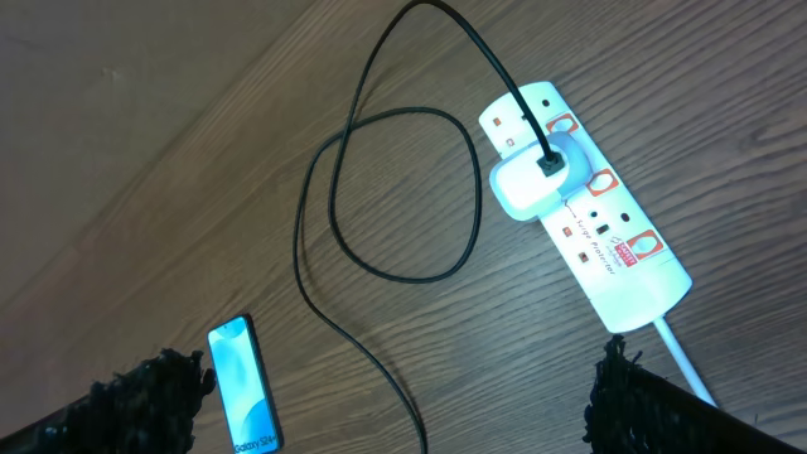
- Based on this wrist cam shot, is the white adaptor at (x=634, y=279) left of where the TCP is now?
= no
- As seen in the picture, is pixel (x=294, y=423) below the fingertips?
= yes
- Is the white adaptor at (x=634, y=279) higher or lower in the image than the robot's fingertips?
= higher
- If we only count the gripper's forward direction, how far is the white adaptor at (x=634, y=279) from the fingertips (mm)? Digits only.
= 177
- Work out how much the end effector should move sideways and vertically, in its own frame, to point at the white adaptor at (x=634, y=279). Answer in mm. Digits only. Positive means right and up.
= [166, -84]
